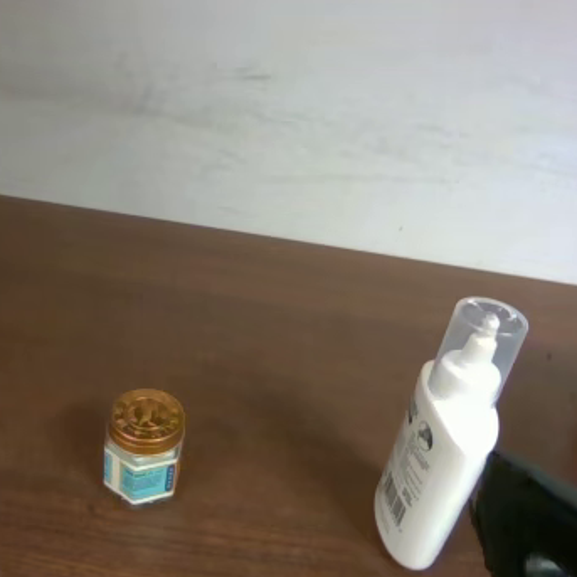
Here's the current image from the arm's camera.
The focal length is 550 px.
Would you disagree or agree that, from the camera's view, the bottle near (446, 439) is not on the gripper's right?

Disagree

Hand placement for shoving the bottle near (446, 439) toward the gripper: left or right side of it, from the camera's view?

Right

